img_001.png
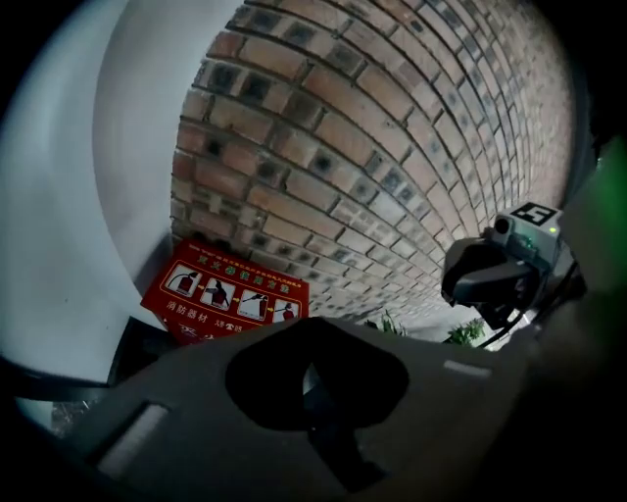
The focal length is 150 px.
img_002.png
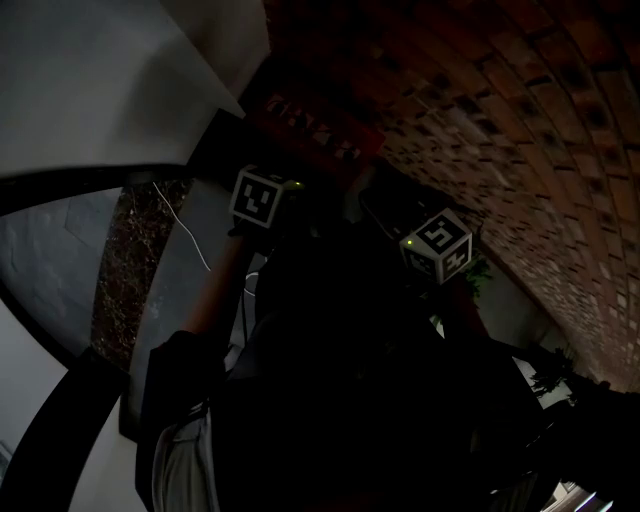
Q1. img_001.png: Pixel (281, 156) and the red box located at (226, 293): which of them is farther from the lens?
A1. the red box located at (226, 293)

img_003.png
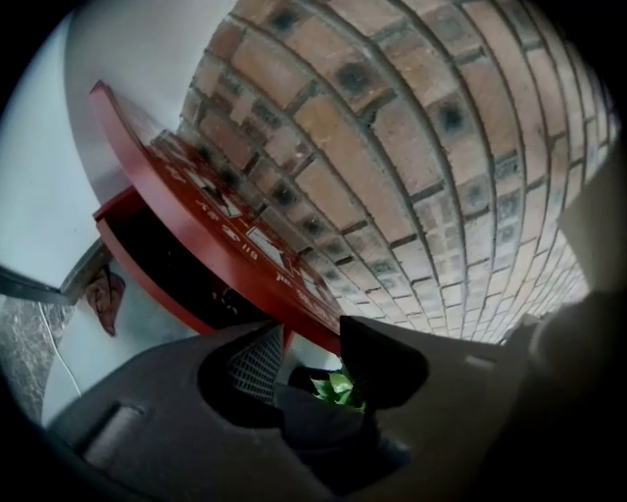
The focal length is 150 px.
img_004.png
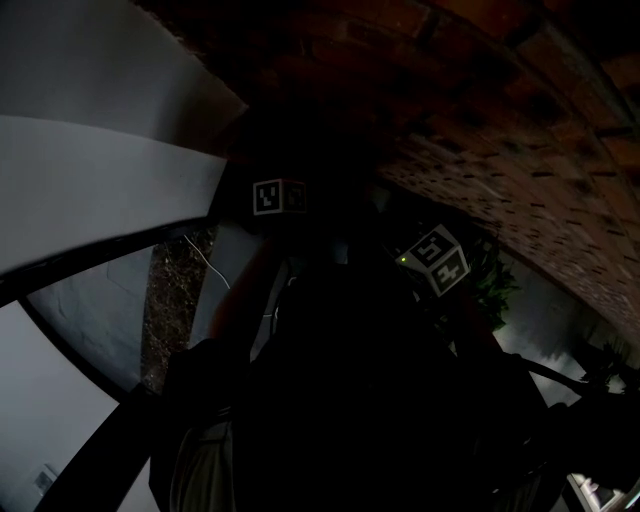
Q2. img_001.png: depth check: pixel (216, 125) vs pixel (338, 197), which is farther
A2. pixel (338, 197)

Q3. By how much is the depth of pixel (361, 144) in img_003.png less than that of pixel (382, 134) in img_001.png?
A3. 0.079 m

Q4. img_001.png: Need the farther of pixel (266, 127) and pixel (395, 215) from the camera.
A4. pixel (395, 215)

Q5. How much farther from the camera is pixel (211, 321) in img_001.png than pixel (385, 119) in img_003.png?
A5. 0.120 m

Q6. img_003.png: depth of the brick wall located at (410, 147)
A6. ~0.129 m

